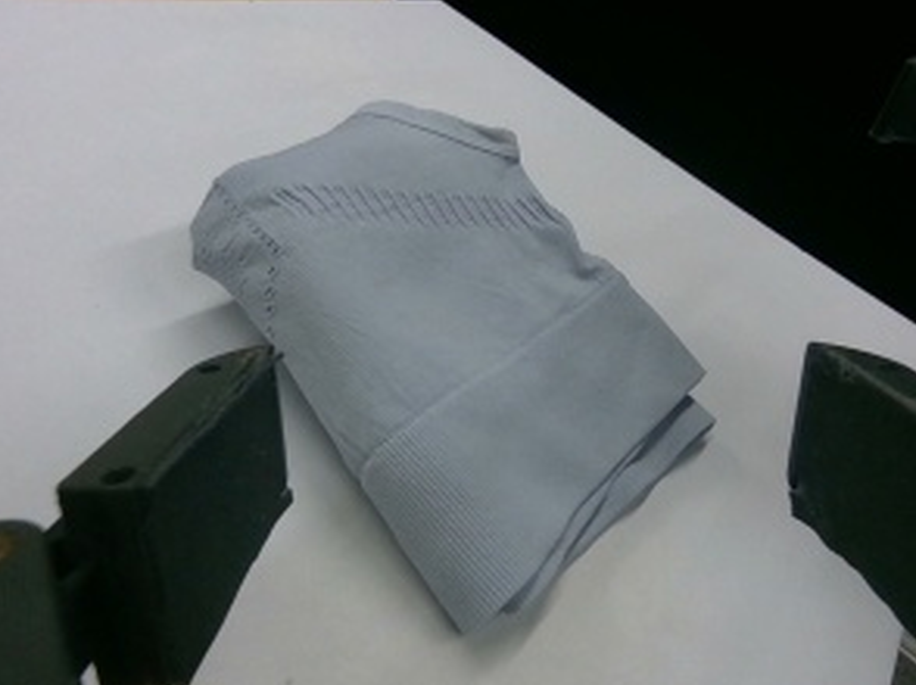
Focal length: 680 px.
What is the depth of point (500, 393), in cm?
22.4
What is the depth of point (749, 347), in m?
0.375
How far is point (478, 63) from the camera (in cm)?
52.7
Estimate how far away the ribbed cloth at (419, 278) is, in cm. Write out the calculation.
True span: about 17.2 cm
Opposite edges: (318, 139), (602, 529)
Span in pixels = sqrt((602 - 318)^2 + (529 - 139)^2) = 482 px
Distance from the camera = focal length * true span / span in pixels = 680 * 17.2 / 482 = 24.3 cm
